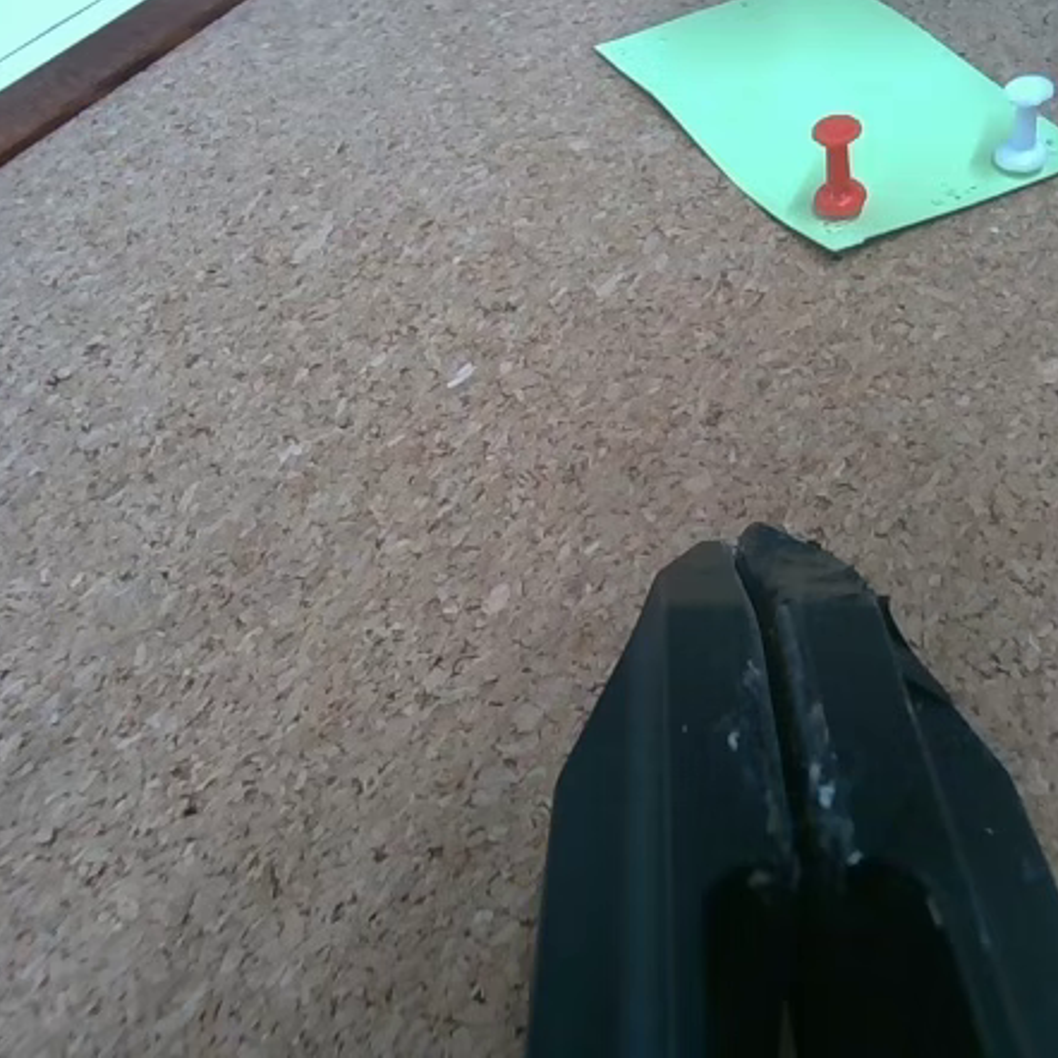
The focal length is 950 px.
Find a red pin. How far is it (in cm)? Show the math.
Location: (836, 163)
Endpoints: (837, 115), (840, 218)
Apparent size = sqrt((840 - 837)^2 + (218 - 115)^2) = 103 px
Physical size: about 1.4 cm
Depth = focal length * physical size / apparent size = 950 * 1.4 / 103 = 12.9 cm
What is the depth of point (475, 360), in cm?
13.0
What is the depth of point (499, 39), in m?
0.18
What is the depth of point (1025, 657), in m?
0.10
